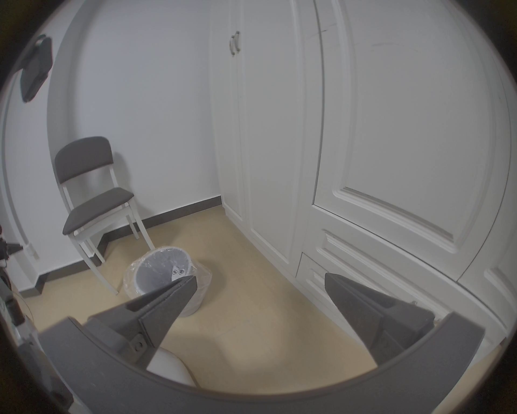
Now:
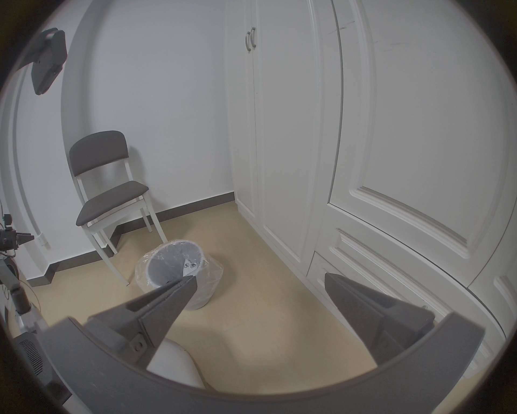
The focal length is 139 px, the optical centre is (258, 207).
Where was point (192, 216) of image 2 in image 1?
[179, 221]
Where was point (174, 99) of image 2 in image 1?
[159, 103]
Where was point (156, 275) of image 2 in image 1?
[145, 283]
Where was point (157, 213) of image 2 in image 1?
[144, 220]
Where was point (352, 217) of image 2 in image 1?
[336, 217]
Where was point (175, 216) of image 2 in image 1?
[162, 223]
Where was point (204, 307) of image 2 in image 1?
[195, 314]
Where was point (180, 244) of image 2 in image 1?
[167, 250]
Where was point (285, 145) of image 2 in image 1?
[270, 148]
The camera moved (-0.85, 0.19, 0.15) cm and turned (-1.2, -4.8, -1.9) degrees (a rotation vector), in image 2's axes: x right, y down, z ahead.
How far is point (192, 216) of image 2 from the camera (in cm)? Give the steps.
Match in image 1: (179, 221)
Lens distortion: too large to triangulate
Estimated depth ≈ 113.8 cm
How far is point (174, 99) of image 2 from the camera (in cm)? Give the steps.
Match in image 1: (159, 103)
Lens distortion: too large to triangulate
Estimated depth ≈ 74.0 cm
